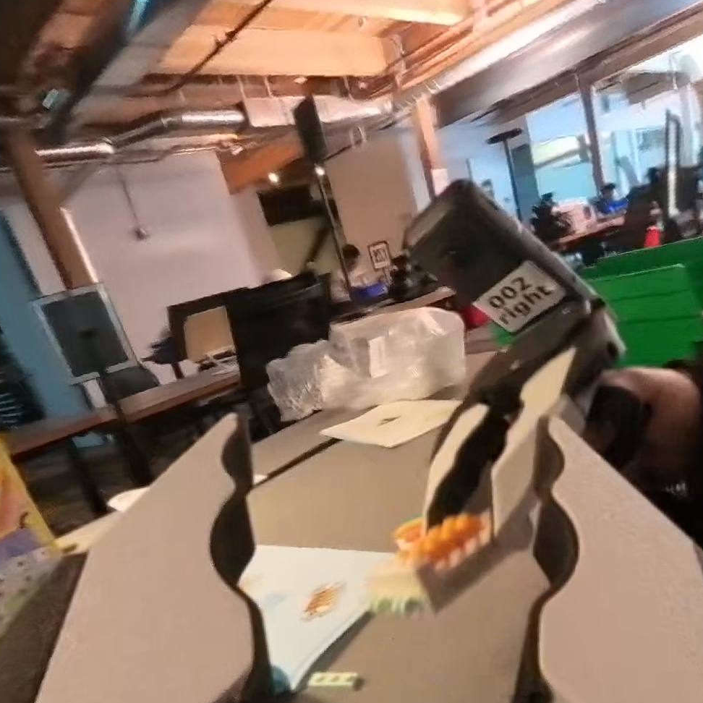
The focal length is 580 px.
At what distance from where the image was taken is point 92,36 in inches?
179.51

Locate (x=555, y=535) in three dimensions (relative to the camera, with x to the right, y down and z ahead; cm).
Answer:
(3.7, 3.4, 9.6)

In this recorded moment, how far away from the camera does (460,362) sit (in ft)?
2.555

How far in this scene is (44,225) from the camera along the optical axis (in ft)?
17.009

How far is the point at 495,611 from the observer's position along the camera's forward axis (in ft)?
0.887

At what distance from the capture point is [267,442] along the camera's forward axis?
799mm

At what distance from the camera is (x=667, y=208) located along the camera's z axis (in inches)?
113.94

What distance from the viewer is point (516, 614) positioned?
263 mm

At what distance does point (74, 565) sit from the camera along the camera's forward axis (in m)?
0.086

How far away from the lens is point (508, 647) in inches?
9.48
